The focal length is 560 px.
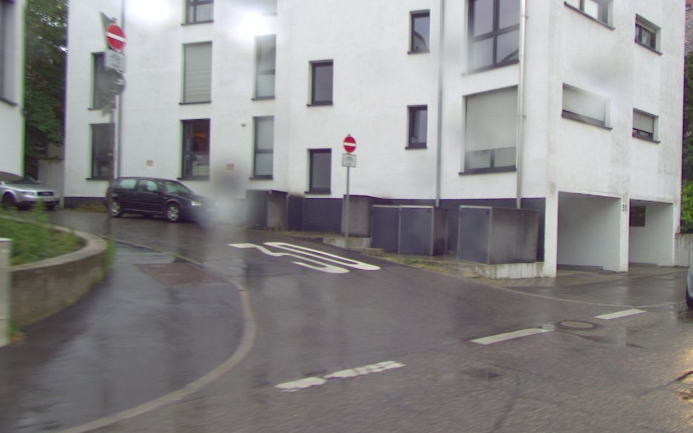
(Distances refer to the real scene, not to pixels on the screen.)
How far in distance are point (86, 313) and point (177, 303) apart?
42.9 inches

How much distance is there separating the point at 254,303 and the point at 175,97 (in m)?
15.6

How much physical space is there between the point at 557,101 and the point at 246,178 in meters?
11.2

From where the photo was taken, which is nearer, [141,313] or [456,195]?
[141,313]

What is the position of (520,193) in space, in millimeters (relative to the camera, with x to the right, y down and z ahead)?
(4454, -566, 14029)

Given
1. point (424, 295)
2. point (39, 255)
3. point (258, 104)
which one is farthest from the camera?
point (258, 104)

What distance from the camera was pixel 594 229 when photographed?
16955mm

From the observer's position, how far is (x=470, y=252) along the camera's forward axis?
12.7 metres

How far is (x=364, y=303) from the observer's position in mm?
8520

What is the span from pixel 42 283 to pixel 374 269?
625cm

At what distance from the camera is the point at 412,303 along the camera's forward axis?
8811mm

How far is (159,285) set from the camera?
800cm

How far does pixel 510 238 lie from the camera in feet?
41.5

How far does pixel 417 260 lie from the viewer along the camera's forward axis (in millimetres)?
12873

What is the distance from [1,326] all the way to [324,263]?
6617 mm

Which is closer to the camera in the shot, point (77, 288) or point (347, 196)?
point (77, 288)

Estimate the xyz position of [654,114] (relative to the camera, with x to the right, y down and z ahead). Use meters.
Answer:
(10.07, -3.21, 17.80)

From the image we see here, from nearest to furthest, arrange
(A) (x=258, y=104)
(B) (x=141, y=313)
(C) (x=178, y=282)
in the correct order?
(B) (x=141, y=313)
(C) (x=178, y=282)
(A) (x=258, y=104)

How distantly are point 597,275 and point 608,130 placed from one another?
4.18 metres

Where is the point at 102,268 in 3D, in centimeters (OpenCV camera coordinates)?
(-343, 70, 798)

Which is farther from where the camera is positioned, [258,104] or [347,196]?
[258,104]

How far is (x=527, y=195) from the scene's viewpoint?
46.6 ft

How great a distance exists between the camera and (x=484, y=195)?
603 inches
